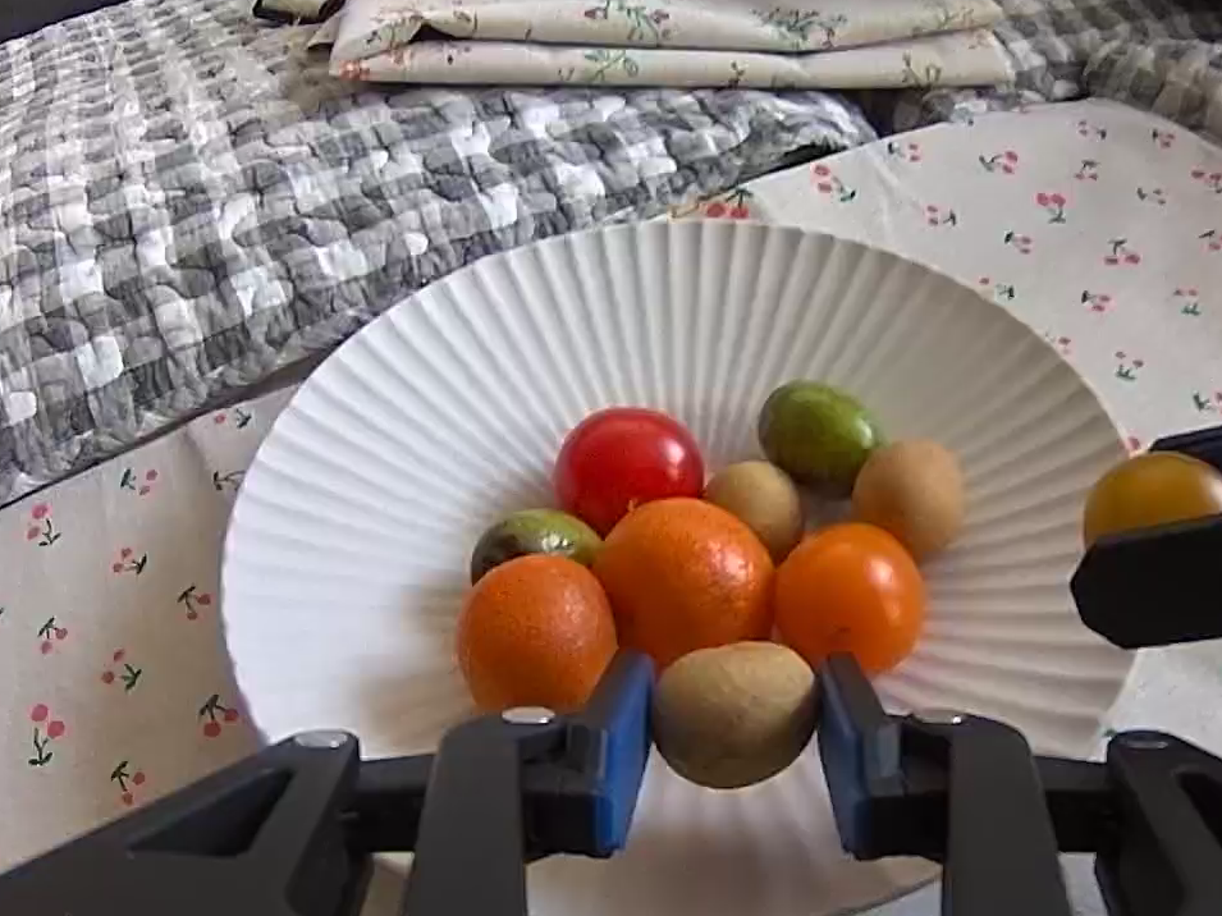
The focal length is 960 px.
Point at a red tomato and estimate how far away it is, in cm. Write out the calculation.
Location: (627, 465)
Opposite edges: (551, 493), (692, 436)
Span in the image = √((692 − 551)² + (493 − 436)²) = 152 px
Actual span ≈ 3.8 cm
Depth = focal length × actual span ÷ span in the image = 960 × 3.8 ÷ 152 = 24.0 cm
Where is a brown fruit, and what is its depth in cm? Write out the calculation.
Location: (736, 713)
Opposite edges: (735, 644), (735, 789)
Span in the image = 789 − 644 = 145 px
Actual span ≈ 2.3 cm
Depth = focal length × actual span ÷ span in the image = 960 × 2.3 ÷ 145 = 15.2 cm
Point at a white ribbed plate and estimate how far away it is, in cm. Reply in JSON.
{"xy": [440, 407], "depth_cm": 25.4}
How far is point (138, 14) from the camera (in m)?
0.534
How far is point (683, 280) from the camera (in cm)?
28.6
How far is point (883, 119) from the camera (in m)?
0.421
